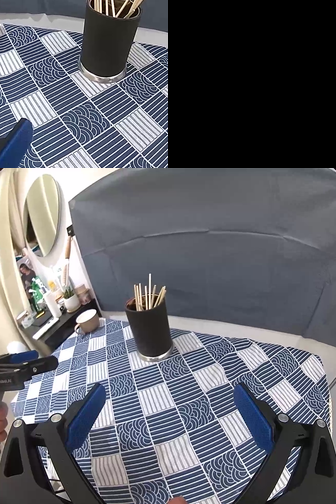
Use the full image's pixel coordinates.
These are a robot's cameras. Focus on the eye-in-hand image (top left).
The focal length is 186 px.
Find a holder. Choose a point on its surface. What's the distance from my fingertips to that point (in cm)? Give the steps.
Where the fingertips would meet: pixel (105, 116), depth ~ 13.1 cm
Holder: pixel (109, 43), depth ~ 34.1 cm
Forward = object depth - fingertip depth = 34.1 - 13.1 = 21.0 cm
Right of the fingertips ~ 0.7 cm
Down from the fingertips ~ -8.0 cm
Total distance = sqrt(forward**2 + right**2 + down**2) = sqrt(21.0**2 + 0.7**2 + (-8.0)**2) = 22.5 cm
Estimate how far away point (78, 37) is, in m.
0.501
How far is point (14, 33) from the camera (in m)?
0.474
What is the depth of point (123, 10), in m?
0.377
